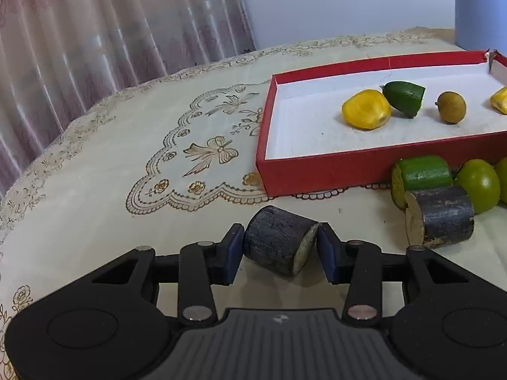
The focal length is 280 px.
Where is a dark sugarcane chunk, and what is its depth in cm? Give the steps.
Location: (279, 237)
Endpoints: (245, 229), (310, 252)
Apparent size = sqrt((310 - 245)**2 + (252 - 229)**2) = 69 px
Actual size ~ 3.5 cm
Distance = focal length * actual size / apparent size = 280 * 3.5 / 69 = 14.2 cm
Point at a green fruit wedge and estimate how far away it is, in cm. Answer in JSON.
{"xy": [403, 95], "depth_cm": 24.3}
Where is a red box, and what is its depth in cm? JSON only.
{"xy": [365, 166], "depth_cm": 18.7}
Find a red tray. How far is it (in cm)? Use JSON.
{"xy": [319, 135], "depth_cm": 26.6}
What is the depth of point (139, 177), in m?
0.282
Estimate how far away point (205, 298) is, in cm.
6.6
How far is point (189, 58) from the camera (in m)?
1.073
